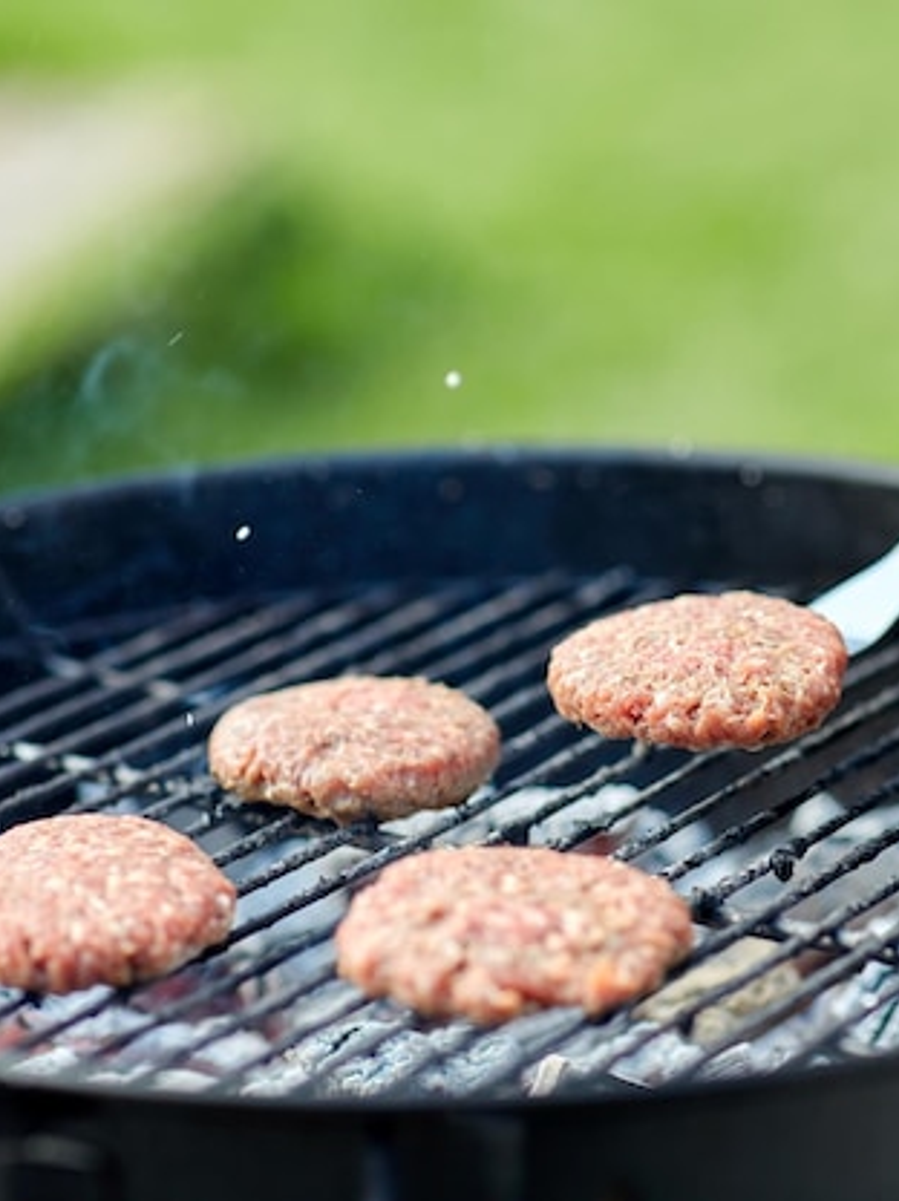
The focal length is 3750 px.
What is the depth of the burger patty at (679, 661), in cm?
127.1
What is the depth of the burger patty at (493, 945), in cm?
111.3
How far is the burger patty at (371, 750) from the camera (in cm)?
126.2
